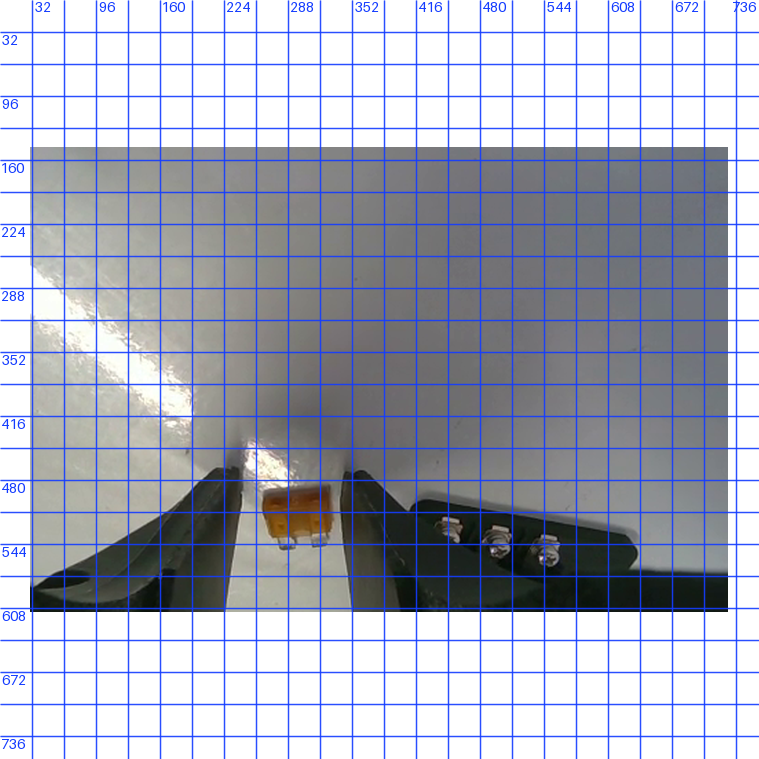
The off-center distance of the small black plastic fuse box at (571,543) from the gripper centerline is 84 mm to the right.
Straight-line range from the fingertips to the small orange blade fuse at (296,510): 10 mm.
